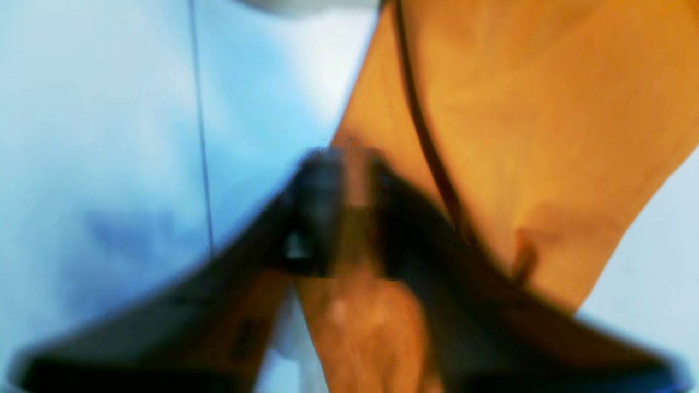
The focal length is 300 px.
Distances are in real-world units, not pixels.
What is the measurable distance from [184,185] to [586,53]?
195mm

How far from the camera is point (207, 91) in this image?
13.8 cm

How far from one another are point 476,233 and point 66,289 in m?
0.204

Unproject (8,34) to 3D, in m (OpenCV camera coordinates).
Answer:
(-0.157, -0.075, 0.133)

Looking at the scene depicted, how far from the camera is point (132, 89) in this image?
137 mm

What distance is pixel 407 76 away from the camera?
129 millimetres

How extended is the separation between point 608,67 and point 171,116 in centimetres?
20.2

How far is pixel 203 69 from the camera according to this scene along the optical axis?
137 millimetres

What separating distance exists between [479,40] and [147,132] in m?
0.156

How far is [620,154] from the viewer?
0.140 m

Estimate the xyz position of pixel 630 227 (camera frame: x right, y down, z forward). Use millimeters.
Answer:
(141, 16, 149)

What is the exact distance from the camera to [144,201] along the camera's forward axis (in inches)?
5.68

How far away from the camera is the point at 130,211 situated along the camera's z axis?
0.474ft

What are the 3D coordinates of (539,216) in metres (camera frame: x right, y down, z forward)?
(0.089, 0.009, 0.141)

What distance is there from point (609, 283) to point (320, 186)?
0.543ft

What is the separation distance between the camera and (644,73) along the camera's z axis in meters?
0.139

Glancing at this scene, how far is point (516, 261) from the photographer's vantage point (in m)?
0.142

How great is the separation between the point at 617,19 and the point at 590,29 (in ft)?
0.058
